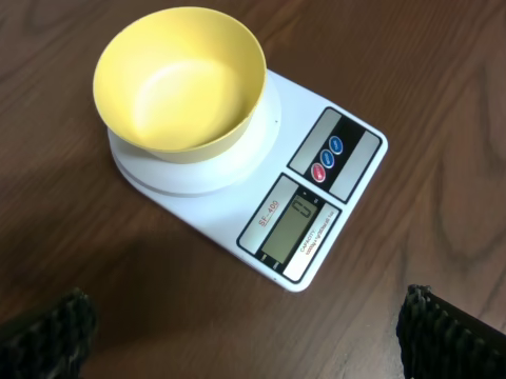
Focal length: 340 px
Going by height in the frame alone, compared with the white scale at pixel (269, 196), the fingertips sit lower.
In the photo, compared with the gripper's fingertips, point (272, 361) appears lower.
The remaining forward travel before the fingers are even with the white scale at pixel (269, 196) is 164 millimeters.
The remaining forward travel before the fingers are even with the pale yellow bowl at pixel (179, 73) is 220 millimeters.
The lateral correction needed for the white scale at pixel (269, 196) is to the right.
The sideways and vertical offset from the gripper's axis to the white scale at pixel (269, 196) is 16 millimeters to the right and 48 millimeters down.
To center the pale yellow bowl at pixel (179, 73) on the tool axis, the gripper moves 56 millimeters to the left and 35 millimeters up.
